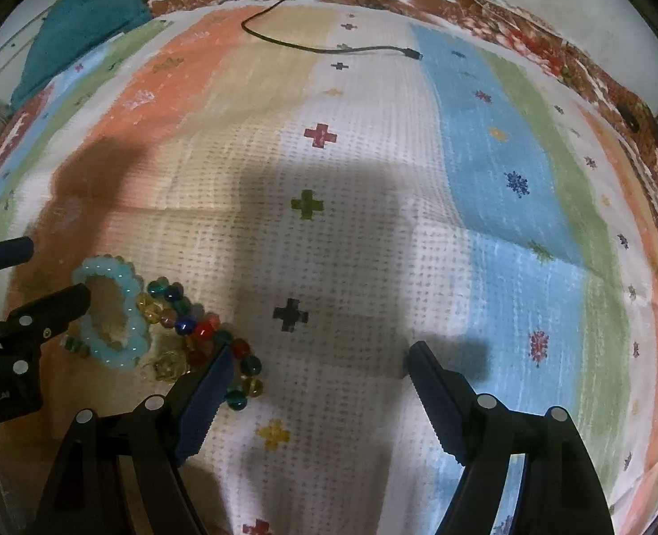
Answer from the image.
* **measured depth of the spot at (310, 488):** 92 millimetres.
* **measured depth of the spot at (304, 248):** 132 millimetres.
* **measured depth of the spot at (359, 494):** 91 millimetres.
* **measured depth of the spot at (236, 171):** 145 millimetres.
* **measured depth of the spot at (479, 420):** 63 millimetres.
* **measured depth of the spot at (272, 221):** 136 millimetres.
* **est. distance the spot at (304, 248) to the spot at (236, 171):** 63 millimetres.
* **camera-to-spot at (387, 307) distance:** 122 millimetres.
